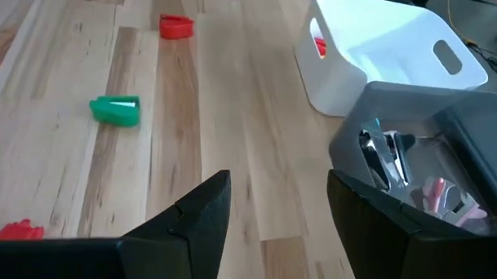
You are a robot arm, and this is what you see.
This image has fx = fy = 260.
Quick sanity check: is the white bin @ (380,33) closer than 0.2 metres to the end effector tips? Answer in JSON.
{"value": false}

